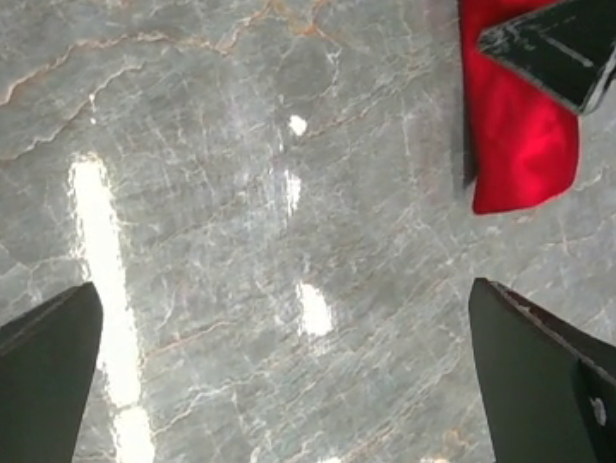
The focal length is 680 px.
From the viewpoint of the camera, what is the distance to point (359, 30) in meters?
0.352

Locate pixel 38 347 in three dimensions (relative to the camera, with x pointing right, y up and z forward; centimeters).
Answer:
(-4.5, -1.9, 11.1)

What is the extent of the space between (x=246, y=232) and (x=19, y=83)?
12.3 cm

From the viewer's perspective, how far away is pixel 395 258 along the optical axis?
39.0cm

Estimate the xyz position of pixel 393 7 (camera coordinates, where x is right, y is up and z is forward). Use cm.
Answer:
(4.7, 12.2, 36.4)

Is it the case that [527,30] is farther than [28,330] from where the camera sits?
Yes

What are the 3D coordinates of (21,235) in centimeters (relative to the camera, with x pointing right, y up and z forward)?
(-11.4, -0.2, 26.4)

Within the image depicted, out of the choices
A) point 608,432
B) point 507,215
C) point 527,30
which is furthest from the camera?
point 507,215

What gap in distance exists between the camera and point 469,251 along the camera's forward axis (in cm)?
42.9

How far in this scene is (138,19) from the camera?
280mm

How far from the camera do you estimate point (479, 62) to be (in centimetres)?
38.8

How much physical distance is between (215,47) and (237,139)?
0.044 meters

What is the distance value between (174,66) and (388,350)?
0.676ft

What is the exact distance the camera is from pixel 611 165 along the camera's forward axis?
514 mm

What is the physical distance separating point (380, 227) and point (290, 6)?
130 millimetres

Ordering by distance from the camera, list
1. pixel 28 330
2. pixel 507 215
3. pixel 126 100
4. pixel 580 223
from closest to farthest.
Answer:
pixel 28 330
pixel 126 100
pixel 507 215
pixel 580 223

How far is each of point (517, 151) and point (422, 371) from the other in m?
0.144

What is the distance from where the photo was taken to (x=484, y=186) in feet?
1.338

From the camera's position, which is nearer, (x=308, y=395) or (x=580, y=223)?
(x=308, y=395)

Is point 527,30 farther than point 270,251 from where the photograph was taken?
Yes

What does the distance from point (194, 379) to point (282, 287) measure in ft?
0.207

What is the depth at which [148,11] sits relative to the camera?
28.3 cm

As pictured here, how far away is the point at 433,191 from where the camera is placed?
40.2 cm
